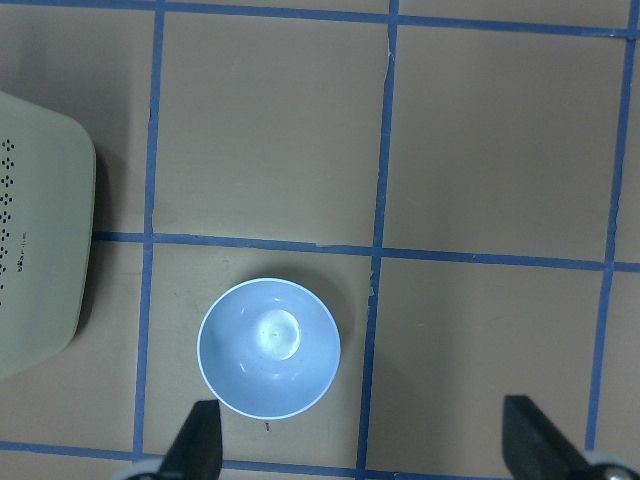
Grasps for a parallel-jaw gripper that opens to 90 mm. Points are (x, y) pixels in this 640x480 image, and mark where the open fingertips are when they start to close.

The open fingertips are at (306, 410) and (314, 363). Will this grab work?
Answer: No

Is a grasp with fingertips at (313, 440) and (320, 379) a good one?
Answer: No

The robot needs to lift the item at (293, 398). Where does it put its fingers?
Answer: [[268, 428], [280, 369]]

